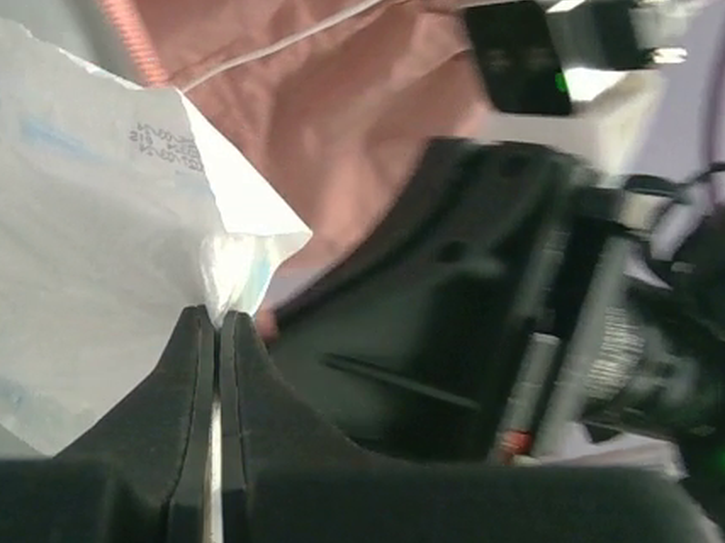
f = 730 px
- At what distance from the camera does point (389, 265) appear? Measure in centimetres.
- Roughly 21.7 cm from the viewpoint.
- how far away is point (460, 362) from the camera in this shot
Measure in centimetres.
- Roughly 22.2 cm.
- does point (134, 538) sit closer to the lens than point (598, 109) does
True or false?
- True
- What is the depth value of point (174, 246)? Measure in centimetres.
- It's about 14.4 cm away.
